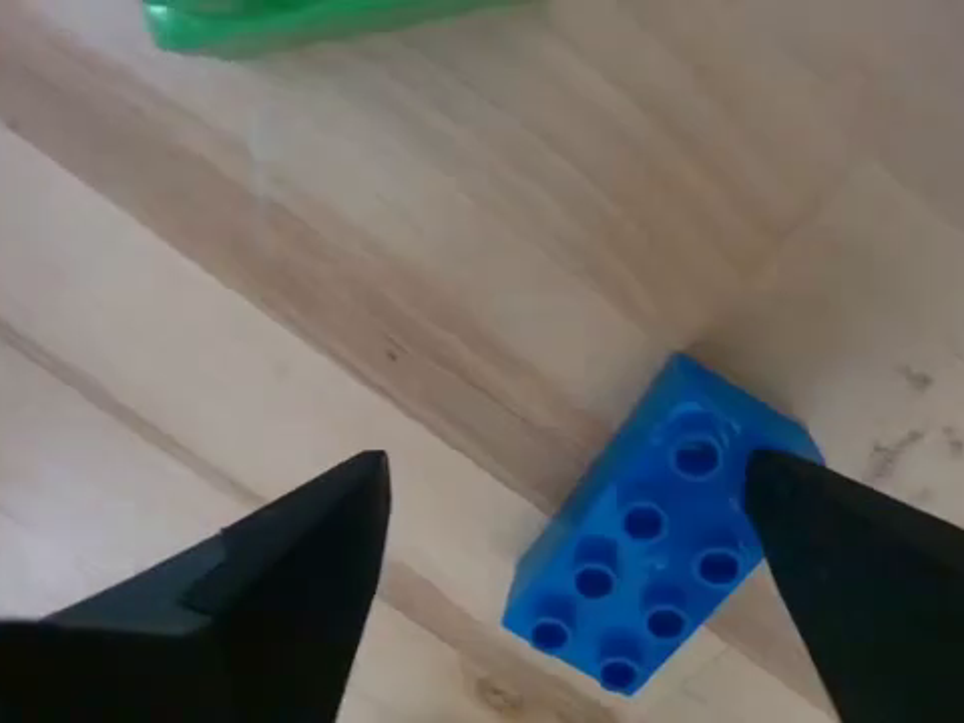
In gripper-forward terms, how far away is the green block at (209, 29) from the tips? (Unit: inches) 0.6 inches
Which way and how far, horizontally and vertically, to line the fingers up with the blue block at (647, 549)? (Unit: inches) 0.4 inches right; 0.5 inches down
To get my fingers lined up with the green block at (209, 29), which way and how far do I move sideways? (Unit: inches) 2.3 inches left
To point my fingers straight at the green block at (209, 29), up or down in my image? up
